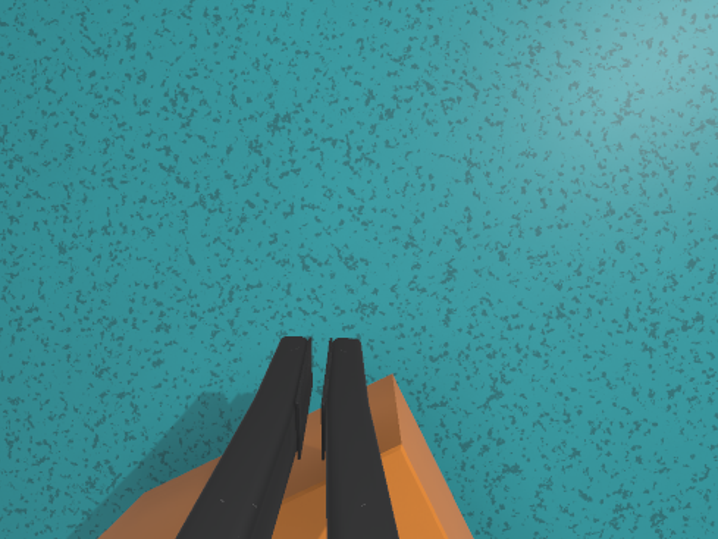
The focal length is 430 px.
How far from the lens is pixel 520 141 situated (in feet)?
0.58

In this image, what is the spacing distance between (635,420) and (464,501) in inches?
3.02

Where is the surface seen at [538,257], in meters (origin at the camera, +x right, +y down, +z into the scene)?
(0.073, -0.005, 0.176)

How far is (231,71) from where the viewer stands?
7.09 inches

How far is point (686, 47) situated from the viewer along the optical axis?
0.17 metres

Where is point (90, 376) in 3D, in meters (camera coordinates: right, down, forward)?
(-0.115, 0.046, 0.185)

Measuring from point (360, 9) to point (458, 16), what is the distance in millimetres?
40

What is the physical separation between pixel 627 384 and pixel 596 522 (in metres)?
0.06

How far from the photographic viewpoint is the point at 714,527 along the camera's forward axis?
0.574 feet

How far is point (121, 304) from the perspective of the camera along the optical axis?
0.603 ft

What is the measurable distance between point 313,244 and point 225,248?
0.122 feet

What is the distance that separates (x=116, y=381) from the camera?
184 millimetres

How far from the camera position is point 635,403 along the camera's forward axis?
0.575 ft

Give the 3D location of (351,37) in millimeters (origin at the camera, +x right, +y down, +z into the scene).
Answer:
(-3, -95, 178)

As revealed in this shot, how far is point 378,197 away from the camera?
17.8 centimetres

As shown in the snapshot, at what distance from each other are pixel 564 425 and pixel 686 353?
56 millimetres

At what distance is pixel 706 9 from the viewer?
6.76 inches

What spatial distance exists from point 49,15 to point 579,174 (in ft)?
0.76
